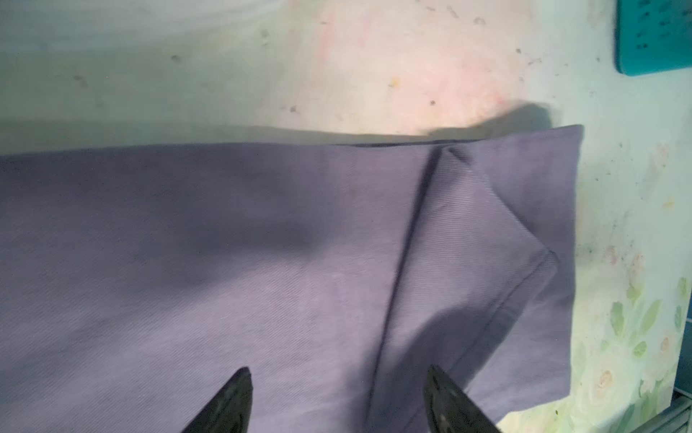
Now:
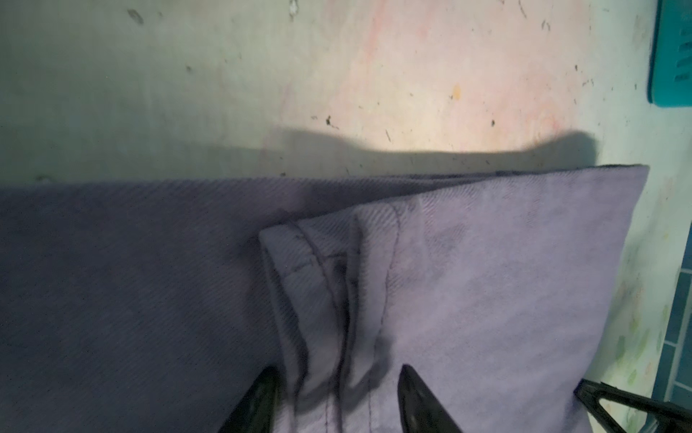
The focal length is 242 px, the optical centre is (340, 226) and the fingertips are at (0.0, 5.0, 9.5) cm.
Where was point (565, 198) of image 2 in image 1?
[494, 159]
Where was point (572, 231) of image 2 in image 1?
[510, 187]
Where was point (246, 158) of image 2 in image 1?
[238, 136]
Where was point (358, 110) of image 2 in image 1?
[314, 101]
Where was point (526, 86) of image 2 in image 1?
[464, 71]
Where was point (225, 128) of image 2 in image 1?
[224, 118]
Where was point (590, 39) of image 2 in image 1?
[533, 25]
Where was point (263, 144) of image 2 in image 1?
[249, 126]
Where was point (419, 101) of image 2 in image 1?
[362, 91]
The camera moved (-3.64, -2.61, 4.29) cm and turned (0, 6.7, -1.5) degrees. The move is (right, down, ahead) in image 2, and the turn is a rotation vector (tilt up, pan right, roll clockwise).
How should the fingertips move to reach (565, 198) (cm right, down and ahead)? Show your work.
In image 1: (494, 159)
Lens distortion: small
Corrected for the turn = (494, 159) rotated by (0, -6.7, 1.5) degrees = (458, 167)
Shift in x = 458 − 565 = -107 px
Pixels from centre = 458 − 340 = 118 px
Depth = (focal length × move right − pixels from centre × move ahead) / shift = (242 × (-3.64) − 118 × 4.29) / (-107) = (-880.88 − 506.22) / (-107) = -1387.1 / (-107) = 13.0 cm
Right of the camera = (x − centre x) × depth / focal length = (565 − 340) × 13.0 / 242 = 12.1 cm
Down from the camera = (y − centre y) × depth / focal length = (198 − 226) × 13.0 / 242 = -1.5 cm
Offset = (right, down, depth) − fingertips = (12.1, -1.5, 13.0) − (0.0, 5.0, 9.5) = (12.1, -6.5, 3.5) cm
Between the fingers? no
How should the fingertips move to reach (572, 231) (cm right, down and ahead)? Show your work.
In image 1: (510, 187)
Lens distortion: small
Corrected for the turn = (510, 187) rotated by (0, -6.7, 1.5) degrees = (472, 194)
Shift in x = 472 − 572 = -100 px
Pixels from centre = 472 − 340 = 132 px
Depth = (focal length × move right − pixels from centre × move ahead) / shift = (242 × (-3.64) − 132 × 4.29) / (-100) = (-880.88 − 566.28) / (-100) = -1447.16 / (-100) = 14.5 cm
Right of the camera = (x − centre x) × depth / focal length = (572 − 340) × 14.5 / 242 = 13.9 cm
Down from the camera = (y − centre y) × depth / focal length = (231 − 226) × 14.5 / 242 = 0.3 cm
Offset = (right, down, depth) − fingertips = (13.9, 0.3, 14.5) − (0.0, 5.0, 9.5) = (13.9, -4.7, 5.0) cm
Between the fingers? no
